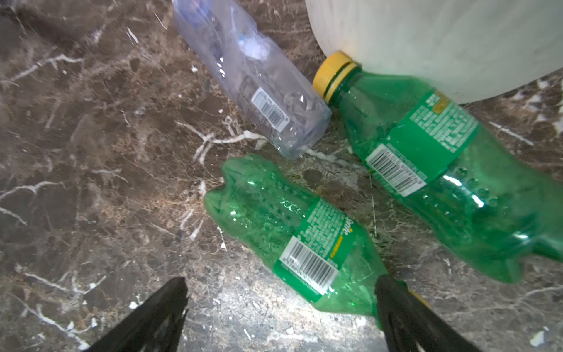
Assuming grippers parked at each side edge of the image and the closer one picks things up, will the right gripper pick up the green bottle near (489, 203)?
yes

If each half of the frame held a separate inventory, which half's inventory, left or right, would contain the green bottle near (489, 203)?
right

